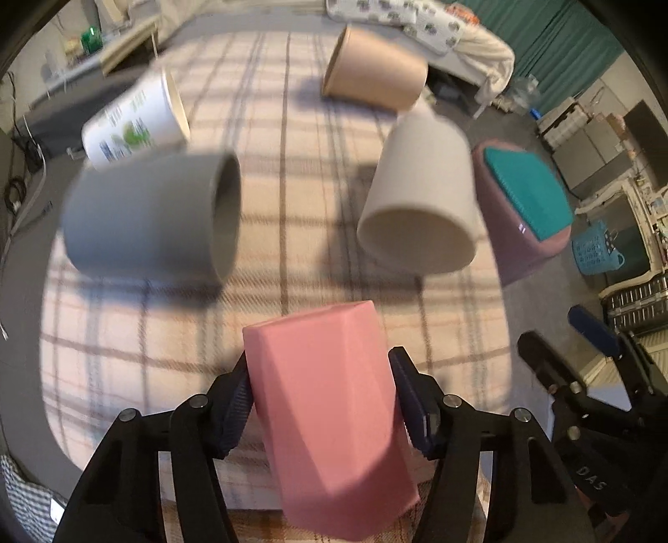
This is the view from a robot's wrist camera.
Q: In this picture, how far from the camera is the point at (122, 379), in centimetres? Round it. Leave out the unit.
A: 12
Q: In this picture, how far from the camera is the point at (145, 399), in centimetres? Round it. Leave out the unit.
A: 12
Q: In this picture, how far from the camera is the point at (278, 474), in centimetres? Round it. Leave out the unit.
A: 8
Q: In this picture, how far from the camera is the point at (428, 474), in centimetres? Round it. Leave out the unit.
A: 14
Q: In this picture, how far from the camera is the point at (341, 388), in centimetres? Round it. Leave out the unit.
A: 8
